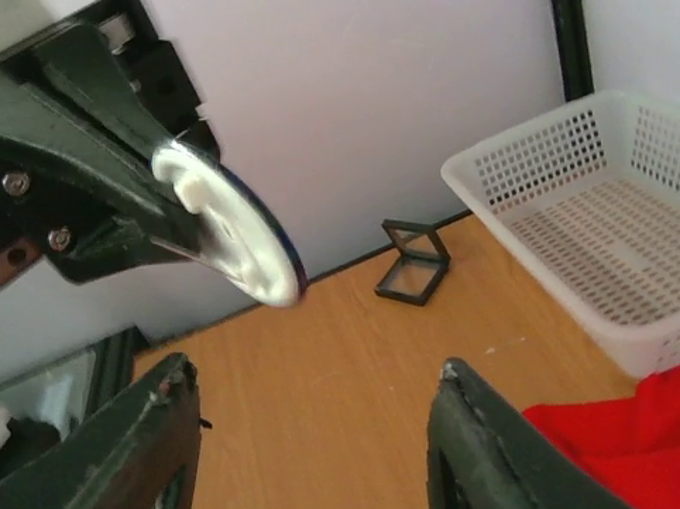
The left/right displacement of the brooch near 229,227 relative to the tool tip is 1.7 centimetres to the left.
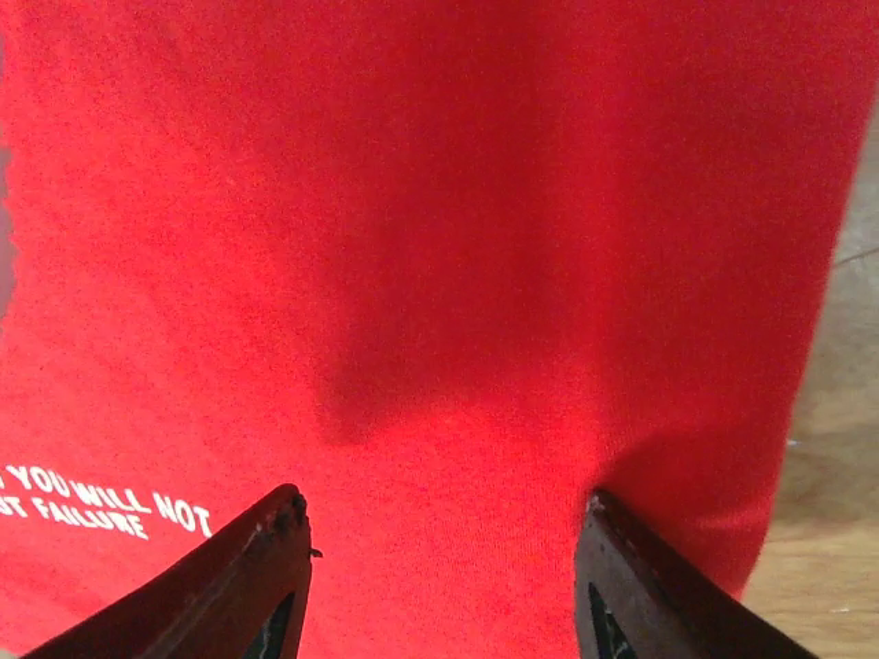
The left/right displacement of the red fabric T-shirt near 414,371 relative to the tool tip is 0.5 centimetres to the left.
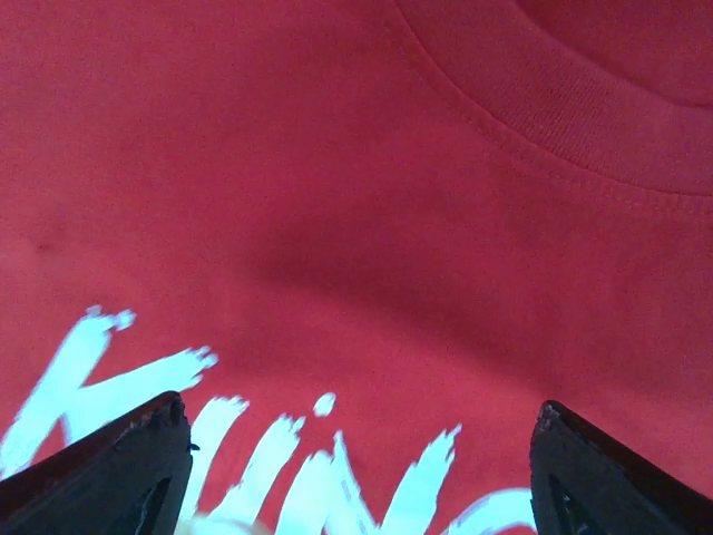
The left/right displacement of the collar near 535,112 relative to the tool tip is 3.8 centimetres to the right.
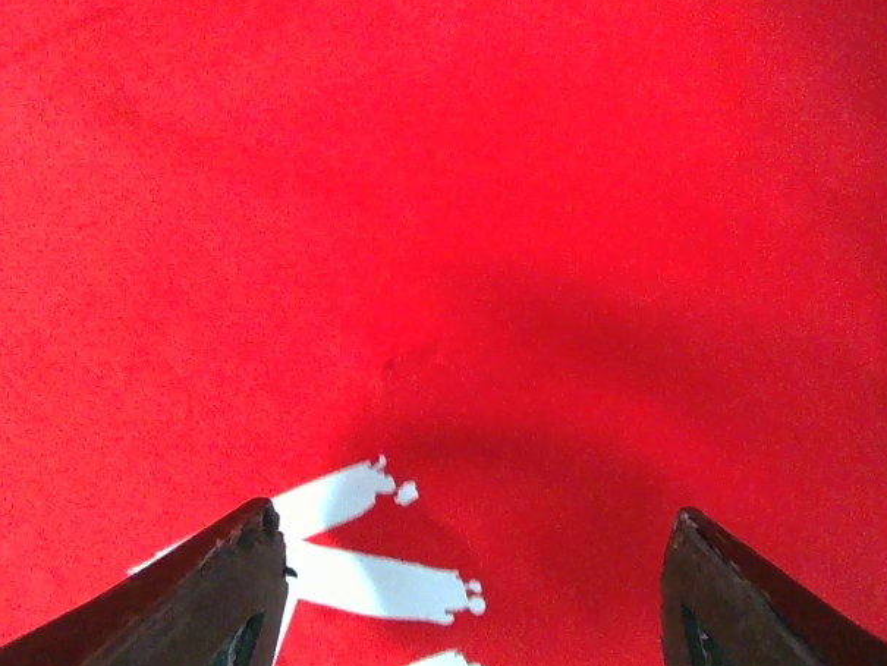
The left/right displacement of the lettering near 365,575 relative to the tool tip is 2.1 centimetres to the left.
